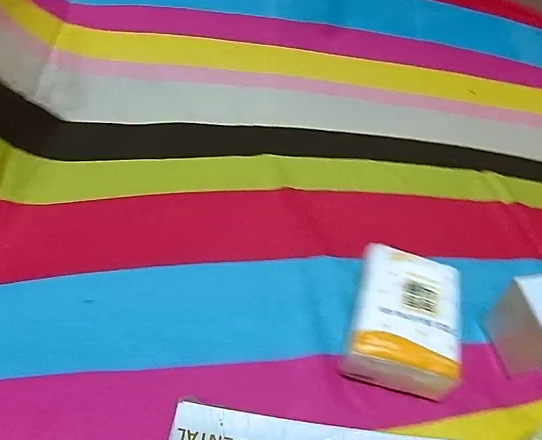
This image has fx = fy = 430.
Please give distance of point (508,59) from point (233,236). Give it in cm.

46.0 centimeters

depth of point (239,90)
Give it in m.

0.380 meters

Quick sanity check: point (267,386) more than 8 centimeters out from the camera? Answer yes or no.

Yes

